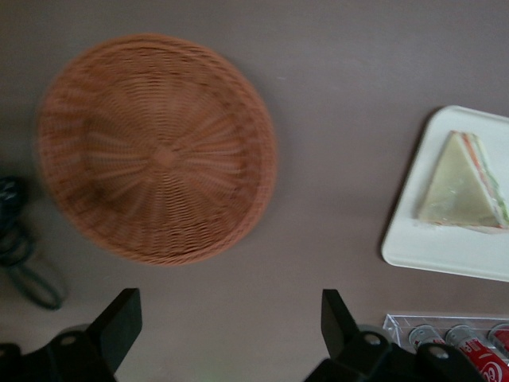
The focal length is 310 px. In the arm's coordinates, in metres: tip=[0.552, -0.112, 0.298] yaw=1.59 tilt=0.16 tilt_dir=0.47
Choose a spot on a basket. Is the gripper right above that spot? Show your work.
Basket: pixel (160, 147)
Going straight down, the gripper lands at: (232, 171)
Error right in the image ≈ -0.096 m
Error up in the image ≈ 0.035 m
Image right, in the arm's axes = (cos(yaw), sin(yaw)) = (cos(1.59), sin(1.59)) = (-0.019, 1.000)
Image up, in the arm's axes = (-sin(yaw), cos(yaw)) = (-1.000, -0.019)
Move = error right × image right + error up × image up = -0.096 × (-0.019, 1.000) + 0.035 × (-1.000, -0.019) = (-0.033, -0.097) m
Target = tip + move = (0.552, -0.112) + (-0.033, -0.097) = (0.519, -0.209) m
Length of the move = √((-0.033)² + (-0.097)²) = 0.102 m
Lined up (within 0.02 m)? 0.102 ≥ 0.02, so no
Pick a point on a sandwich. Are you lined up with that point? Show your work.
Sandwich: pixel (465, 182)
Going straight down, the gripper lands at: (232, 171)
Error right in the image ≈ 0.348 m
Error up in the image ≈ -0.028 m
Image right, in the arm's axes = (cos(yaw), sin(yaw)) = (cos(1.59), sin(1.59)) = (-0.019, 1.000)
Image up, in the arm's axes = (-sin(yaw), cos(yaw)) = (-1.000, -0.019)
Move = error right × image right + error up × image up = 0.348 × (-0.019, 1.000) + (-0.028) × (-1.000, -0.019) = (0.021, 0.349) m
Target = tip + move = (0.552, -0.112) + (0.021, 0.349) = (0.573, 0.237) m
Length of the move = √(0.021² + 0.349²) = 0.350 m
Lined up (within 0.02 m)? 0.350 ≥ 0.02, so no
